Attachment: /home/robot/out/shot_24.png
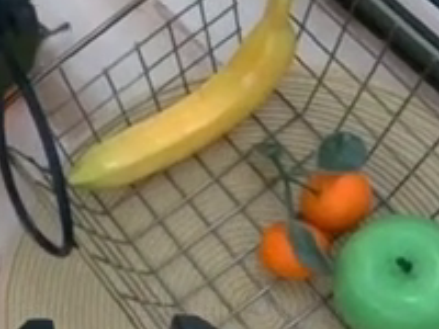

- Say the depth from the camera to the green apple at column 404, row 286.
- Approximately 17.2 inches.
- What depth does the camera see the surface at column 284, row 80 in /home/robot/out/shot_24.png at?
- Its depth is about 22.2 inches.
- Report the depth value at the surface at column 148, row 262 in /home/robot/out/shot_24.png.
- Maybe 20.2 inches.
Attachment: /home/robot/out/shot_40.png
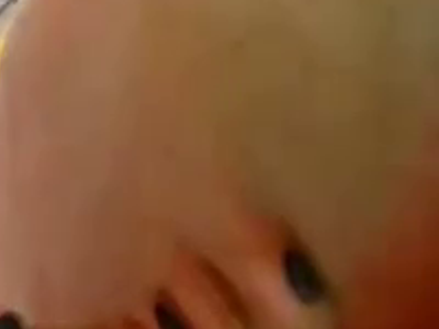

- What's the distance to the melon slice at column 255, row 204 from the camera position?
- That's 2.6 inches.
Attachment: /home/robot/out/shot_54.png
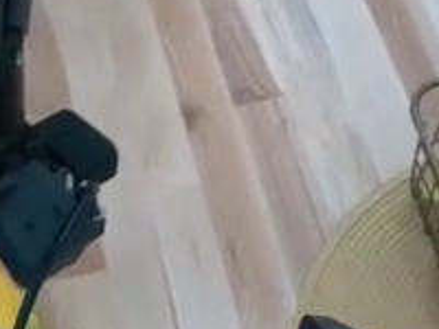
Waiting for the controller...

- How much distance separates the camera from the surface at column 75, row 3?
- Roughly 26.5 inches.
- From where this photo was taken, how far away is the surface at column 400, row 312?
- Around 21.5 inches.
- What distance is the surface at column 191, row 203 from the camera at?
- 22.9 inches, roughly.
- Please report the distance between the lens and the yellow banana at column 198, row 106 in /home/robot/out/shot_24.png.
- 20.2 inches, roughly.
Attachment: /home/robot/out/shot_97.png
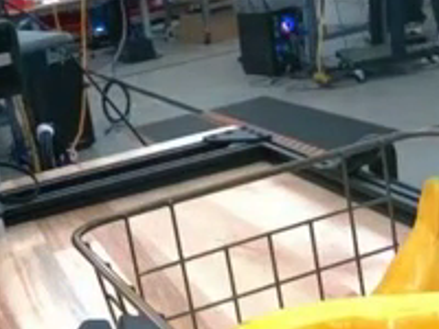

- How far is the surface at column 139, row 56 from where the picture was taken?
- About 223.5 inches.
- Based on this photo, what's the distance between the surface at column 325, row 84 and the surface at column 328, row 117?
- Roughly 33.2 inches in a straight line.
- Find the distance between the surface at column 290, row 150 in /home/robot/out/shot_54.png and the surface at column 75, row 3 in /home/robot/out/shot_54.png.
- About 9.7 inches, straight-line.
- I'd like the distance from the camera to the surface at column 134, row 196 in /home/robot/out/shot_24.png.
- Its depth is about 20.9 inches.
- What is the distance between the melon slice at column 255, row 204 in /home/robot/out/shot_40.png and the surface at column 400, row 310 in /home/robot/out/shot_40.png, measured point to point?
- roughly 0.6 inches
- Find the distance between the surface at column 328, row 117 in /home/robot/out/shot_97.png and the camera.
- Estimated at 175.1 inches.
